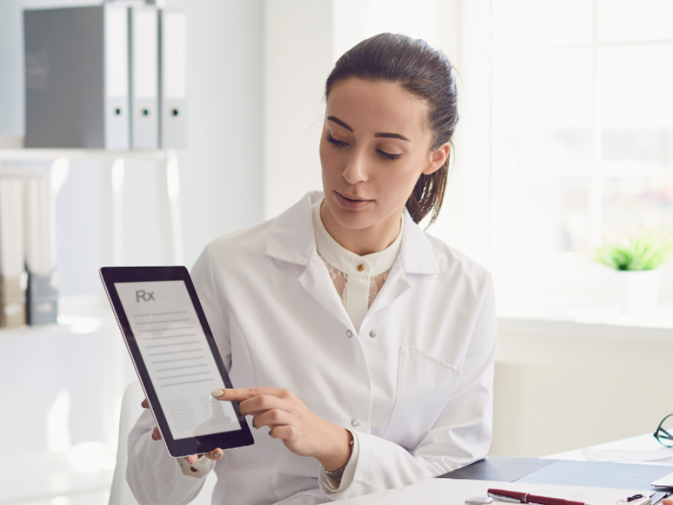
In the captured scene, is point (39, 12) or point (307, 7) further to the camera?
point (307, 7)

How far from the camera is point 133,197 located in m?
3.50

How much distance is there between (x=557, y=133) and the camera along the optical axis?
3641mm

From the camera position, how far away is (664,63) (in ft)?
11.2

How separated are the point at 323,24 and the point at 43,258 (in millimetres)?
1160

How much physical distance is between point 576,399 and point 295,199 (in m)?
1.05

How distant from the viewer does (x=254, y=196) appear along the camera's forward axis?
378cm

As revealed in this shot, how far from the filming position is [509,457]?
1763 mm

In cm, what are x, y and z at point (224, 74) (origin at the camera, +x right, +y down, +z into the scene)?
(-33, -53, 370)

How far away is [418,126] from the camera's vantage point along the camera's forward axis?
1.90 meters

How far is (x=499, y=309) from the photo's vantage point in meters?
3.40

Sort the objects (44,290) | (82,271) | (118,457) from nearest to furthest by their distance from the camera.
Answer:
(118,457) < (44,290) < (82,271)

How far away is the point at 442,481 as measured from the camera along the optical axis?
63.4 inches

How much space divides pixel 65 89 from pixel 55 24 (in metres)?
0.16

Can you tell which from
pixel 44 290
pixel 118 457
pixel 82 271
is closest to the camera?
pixel 118 457

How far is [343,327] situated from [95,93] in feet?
4.27

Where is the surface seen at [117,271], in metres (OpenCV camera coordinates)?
(-0.26, 0.02, 1.48)

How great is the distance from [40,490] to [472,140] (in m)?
1.70

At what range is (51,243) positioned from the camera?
2846 mm

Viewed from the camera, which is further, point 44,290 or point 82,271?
point 82,271

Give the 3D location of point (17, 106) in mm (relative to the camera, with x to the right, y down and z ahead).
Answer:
(-811, -372, 3241)

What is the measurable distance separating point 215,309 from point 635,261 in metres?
1.67

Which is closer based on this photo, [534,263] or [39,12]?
[39,12]
